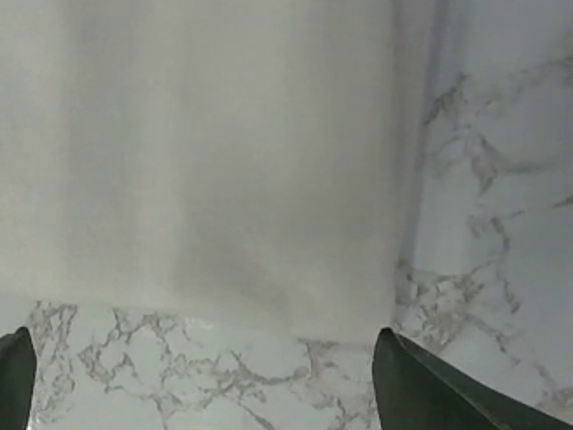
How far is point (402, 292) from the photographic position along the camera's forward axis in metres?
0.189

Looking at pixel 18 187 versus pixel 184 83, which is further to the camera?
pixel 18 187

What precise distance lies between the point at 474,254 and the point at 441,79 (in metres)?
0.045

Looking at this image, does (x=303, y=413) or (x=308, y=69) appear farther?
(x=303, y=413)

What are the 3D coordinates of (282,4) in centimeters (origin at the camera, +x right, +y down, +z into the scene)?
(-0.2, -5.2, 17.4)

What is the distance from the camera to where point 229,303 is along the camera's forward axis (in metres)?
0.203

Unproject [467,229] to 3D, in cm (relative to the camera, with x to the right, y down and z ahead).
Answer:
(4.5, 0.4, 18.0)

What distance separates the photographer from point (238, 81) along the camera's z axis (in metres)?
0.182

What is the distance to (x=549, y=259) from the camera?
0.177 metres

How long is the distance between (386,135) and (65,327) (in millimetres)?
122

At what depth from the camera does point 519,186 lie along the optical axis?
173 mm

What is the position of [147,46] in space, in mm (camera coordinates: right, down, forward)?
(-38, -46, 185)

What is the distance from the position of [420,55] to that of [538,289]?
66 mm

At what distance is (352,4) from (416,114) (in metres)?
0.031

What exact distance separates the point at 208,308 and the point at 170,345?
0.020 meters

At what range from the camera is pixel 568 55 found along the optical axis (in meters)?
0.163

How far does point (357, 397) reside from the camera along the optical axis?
20.2cm

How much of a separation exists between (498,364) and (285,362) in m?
0.059

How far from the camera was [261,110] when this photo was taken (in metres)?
0.183

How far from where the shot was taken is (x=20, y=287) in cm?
22.0

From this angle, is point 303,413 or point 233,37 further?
point 303,413
